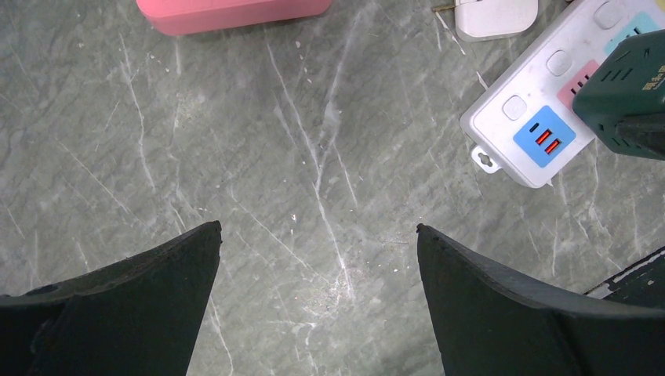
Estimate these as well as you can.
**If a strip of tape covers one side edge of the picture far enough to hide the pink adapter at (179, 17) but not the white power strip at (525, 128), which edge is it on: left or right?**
left

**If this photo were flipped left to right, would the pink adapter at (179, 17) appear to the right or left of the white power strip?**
right

